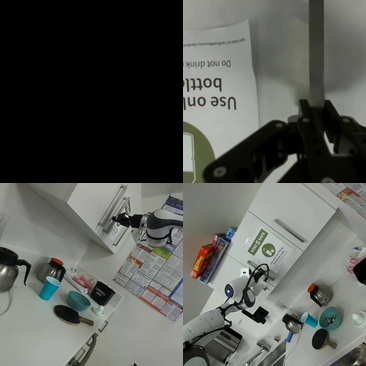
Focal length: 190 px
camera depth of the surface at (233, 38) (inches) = 8
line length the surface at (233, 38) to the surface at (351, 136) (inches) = 6
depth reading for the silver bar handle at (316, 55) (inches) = 6
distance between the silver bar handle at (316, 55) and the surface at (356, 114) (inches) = 3
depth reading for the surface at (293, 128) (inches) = 5
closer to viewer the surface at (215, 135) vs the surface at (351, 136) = surface at (351, 136)
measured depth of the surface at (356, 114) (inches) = 7
